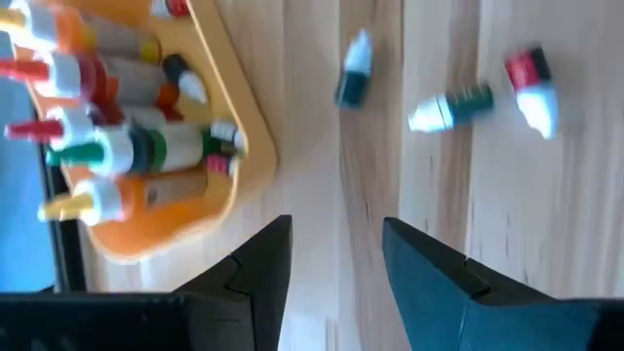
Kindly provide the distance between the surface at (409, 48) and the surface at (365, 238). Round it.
14 centimetres
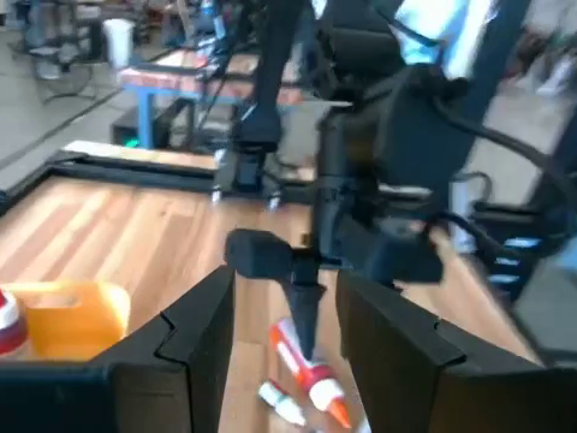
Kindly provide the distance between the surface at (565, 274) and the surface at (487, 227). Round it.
203 centimetres
